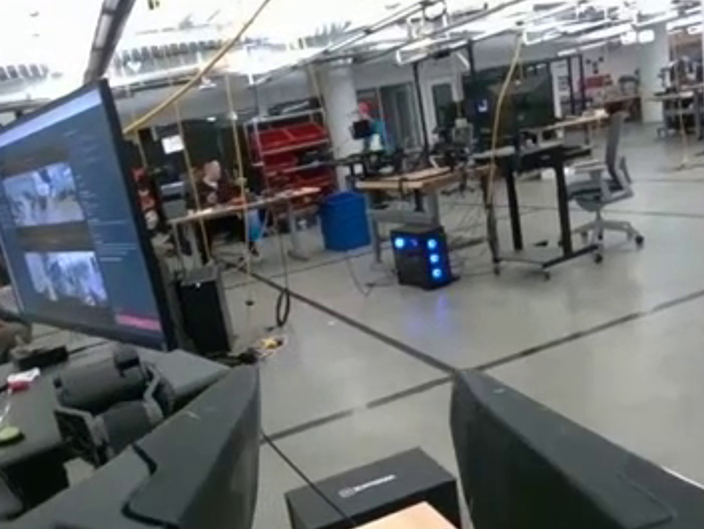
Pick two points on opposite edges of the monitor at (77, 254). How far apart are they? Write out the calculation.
Real span ≈ 41.0 cm
Edge pixels: (37, 110), (99, 333)
Apparent span = √((99 − 37)² + (333 − 110)²) = 231 px
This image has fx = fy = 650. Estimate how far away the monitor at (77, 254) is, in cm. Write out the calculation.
Depth = focal length × real span / apparent span = 650 × 41.0 / 231 = 115.4 cm
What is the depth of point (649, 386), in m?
3.07
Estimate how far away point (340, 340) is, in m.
4.46
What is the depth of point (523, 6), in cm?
576.7
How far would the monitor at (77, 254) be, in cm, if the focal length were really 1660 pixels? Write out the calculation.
Depth = focal length × real span / apparent span = 1660 × 41.0 / 231 = 294.6 cm
